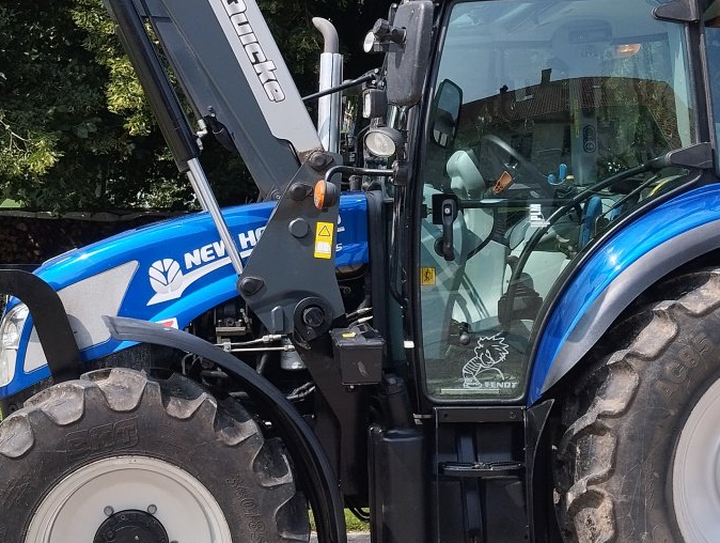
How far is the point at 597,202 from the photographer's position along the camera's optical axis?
5.39 m

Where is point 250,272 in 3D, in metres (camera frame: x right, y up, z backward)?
(-0.40, 0.00, -5.18)

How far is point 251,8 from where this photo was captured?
520 cm

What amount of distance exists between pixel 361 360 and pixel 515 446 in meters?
0.67

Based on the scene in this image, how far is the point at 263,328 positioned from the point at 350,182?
88cm

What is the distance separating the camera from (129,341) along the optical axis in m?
5.19

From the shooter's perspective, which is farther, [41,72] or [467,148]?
[41,72]

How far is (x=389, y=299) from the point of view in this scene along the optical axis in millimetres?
5416

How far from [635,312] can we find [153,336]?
172 cm

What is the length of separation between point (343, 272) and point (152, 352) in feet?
2.61

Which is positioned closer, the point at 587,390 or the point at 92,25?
the point at 587,390

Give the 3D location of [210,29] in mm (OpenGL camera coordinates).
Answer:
(-539, 874, -5164)

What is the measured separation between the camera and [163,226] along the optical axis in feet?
17.8

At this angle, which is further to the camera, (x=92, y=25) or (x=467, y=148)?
(x=92, y=25)

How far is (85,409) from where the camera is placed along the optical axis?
190 inches

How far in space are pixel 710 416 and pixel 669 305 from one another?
0.46 m

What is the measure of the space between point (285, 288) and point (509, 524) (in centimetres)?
118

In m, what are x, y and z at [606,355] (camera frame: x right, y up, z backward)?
(0.89, -0.30, -5.23)

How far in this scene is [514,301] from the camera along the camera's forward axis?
17.5 ft

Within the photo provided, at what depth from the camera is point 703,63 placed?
17.7 ft

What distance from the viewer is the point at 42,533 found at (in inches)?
194
